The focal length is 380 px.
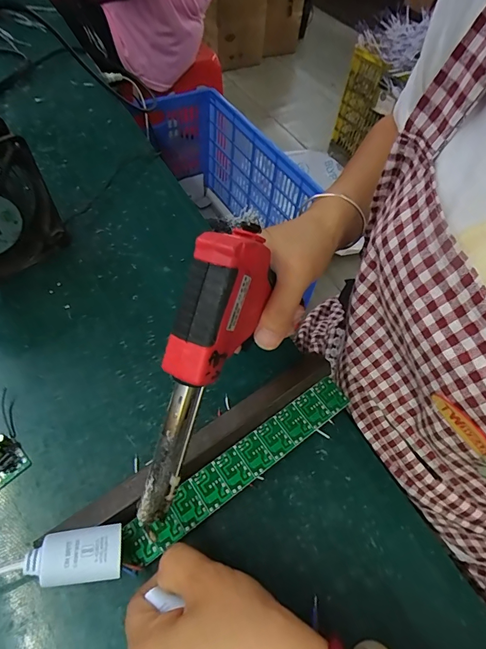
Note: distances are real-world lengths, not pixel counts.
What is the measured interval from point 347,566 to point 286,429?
9.7 cm

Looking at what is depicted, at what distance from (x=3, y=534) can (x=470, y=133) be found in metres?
0.37

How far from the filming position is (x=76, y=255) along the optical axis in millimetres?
377

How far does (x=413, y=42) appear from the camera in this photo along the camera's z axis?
1.35 metres

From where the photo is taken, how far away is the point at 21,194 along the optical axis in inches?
12.66

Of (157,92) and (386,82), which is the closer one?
(157,92)

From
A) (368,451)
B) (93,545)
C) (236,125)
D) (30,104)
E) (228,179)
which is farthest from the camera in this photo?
(228,179)

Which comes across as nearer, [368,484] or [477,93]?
[477,93]

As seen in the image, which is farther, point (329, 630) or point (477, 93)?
point (329, 630)

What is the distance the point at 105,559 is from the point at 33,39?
71.5 centimetres

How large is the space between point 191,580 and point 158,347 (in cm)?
18.2

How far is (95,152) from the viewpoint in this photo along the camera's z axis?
466mm

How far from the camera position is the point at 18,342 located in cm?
32.6

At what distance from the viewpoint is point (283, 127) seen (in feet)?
6.04

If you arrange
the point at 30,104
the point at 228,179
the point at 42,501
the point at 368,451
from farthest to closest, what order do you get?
the point at 228,179 → the point at 30,104 → the point at 368,451 → the point at 42,501

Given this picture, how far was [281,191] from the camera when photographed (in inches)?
42.59

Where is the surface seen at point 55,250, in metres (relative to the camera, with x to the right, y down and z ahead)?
(-0.183, -0.072, 0.371)

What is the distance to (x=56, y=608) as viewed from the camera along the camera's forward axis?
9.12 inches

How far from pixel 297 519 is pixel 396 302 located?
0.539ft

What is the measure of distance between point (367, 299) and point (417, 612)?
20.3 cm

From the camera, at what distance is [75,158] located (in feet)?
1.50

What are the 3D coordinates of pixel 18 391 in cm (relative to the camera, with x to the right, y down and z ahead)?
(-17.8, 5.3, 30.1)

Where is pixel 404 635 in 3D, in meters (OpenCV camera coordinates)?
(0.099, 0.191, 0.234)
